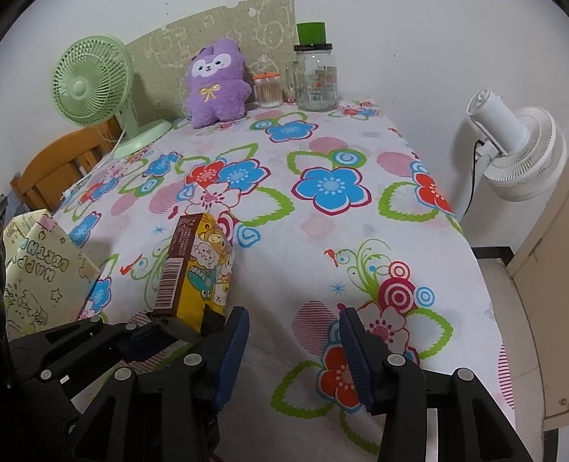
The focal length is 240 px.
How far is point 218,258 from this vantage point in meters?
0.147

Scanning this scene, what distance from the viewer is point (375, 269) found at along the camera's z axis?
0.168 m

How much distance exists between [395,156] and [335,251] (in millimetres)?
182

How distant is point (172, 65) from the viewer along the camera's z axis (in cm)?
46.5

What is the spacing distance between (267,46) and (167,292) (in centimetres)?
57.6

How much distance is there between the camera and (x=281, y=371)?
0.126 m

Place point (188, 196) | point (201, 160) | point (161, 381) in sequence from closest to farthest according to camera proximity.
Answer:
1. point (161, 381)
2. point (188, 196)
3. point (201, 160)

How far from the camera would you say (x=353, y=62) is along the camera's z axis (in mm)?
453

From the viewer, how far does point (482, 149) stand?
0.406m

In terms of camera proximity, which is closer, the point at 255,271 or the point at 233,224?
the point at 255,271

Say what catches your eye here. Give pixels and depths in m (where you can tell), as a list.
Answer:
- box (195,270): 0.123 m
- green board (161,63)

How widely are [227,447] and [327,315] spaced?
0.354 ft

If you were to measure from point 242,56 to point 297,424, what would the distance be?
596mm

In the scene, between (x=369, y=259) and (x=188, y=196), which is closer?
(x=369, y=259)

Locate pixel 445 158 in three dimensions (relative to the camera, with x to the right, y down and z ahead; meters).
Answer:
(0.485, -0.234, 0.591)

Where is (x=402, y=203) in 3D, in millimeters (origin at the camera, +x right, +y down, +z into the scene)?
(115, -29, 215)

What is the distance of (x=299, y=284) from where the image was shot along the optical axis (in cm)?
16.8

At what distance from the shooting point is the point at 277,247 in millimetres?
195
